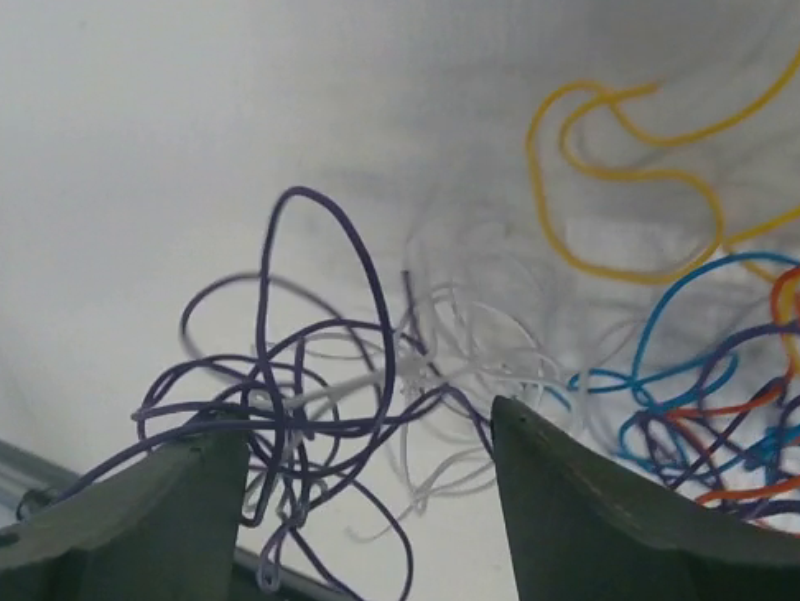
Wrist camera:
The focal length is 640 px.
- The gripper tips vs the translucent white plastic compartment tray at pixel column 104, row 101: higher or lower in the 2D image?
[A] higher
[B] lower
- B
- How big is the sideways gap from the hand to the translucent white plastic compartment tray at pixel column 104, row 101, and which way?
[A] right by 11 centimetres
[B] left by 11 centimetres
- B
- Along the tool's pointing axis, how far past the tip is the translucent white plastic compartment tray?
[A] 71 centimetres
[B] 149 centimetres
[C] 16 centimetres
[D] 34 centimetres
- C
